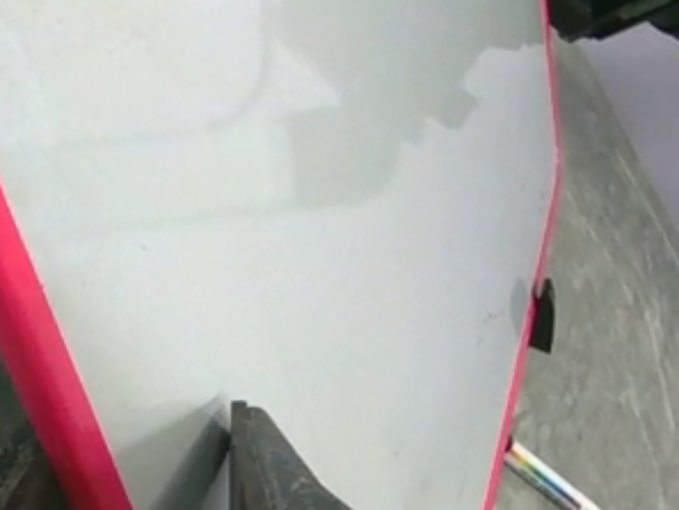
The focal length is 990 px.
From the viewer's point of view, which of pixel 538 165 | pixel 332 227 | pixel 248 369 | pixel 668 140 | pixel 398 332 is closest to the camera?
pixel 248 369

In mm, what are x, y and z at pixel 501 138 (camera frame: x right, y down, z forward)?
(59, -43, 386)

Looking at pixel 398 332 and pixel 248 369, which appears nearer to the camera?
pixel 248 369

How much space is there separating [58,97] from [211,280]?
1.85 inches

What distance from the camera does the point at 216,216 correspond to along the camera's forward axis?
162 mm

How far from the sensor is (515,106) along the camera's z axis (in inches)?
16.24

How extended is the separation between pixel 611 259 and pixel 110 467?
56.1 cm

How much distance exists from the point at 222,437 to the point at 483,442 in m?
0.191

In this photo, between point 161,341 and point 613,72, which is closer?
point 161,341

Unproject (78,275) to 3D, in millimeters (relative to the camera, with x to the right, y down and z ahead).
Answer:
(-34, 3, 125)

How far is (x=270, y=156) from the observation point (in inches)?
7.27

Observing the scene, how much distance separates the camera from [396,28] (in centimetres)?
26.4

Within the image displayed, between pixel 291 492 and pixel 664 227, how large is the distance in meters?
0.710

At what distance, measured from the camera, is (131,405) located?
134mm

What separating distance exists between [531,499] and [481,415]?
133 millimetres

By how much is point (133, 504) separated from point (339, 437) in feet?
0.278

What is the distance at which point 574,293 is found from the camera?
1.931ft

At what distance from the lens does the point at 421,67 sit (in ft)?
0.936

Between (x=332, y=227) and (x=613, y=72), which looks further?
(x=613, y=72)

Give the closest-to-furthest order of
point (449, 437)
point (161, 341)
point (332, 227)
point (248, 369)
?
point (161, 341) < point (248, 369) < point (332, 227) < point (449, 437)

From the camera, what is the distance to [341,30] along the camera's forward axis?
22.3cm

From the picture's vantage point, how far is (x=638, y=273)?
26.79 inches

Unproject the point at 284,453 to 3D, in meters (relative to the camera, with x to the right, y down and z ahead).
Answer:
(-0.007, 0.024, 0.118)
